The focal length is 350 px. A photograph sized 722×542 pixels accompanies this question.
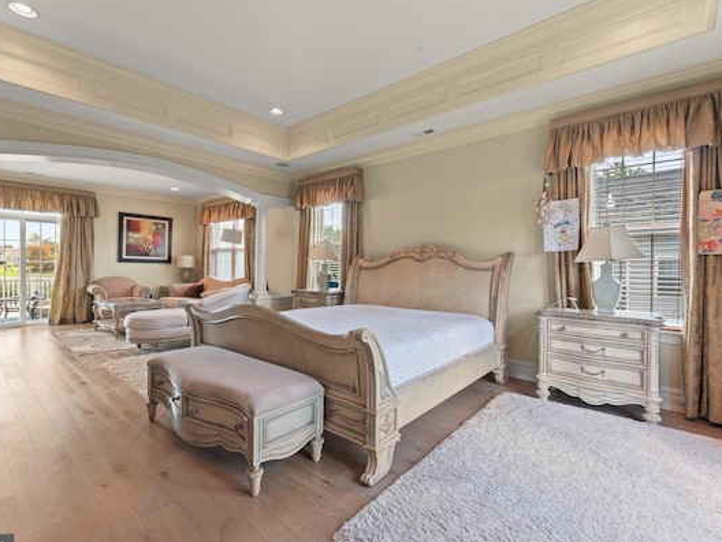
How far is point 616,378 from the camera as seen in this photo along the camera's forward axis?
107 inches

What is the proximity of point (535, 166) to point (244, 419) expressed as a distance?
3390mm

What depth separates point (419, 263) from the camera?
4.11m

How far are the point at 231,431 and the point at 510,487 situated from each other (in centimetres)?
148

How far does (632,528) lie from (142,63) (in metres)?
4.81

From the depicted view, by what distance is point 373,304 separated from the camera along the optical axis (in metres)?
4.30

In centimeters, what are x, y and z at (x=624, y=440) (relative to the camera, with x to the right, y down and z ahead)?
(173, 111, 233)

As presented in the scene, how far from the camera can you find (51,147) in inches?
134

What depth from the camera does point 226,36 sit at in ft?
9.56

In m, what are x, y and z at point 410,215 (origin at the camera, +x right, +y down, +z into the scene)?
(0.62, -0.69, 4.42)

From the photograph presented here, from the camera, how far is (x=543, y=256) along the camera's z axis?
346 cm

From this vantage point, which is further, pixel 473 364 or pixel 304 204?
pixel 304 204

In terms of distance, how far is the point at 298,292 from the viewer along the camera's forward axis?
16.6 feet

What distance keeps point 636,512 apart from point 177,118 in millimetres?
4843

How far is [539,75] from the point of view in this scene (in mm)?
2899

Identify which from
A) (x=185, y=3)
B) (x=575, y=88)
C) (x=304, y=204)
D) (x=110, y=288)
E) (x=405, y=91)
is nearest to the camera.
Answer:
(x=185, y=3)

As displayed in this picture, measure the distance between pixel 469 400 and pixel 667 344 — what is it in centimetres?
165

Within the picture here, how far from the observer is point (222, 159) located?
481 cm

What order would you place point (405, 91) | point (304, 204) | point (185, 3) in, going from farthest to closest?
point (304, 204) → point (405, 91) → point (185, 3)

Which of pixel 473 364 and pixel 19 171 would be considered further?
pixel 19 171

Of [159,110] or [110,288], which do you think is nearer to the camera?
[159,110]

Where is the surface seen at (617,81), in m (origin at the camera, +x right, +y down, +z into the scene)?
(2.09, -1.54, 2.91)

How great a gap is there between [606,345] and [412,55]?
295 cm
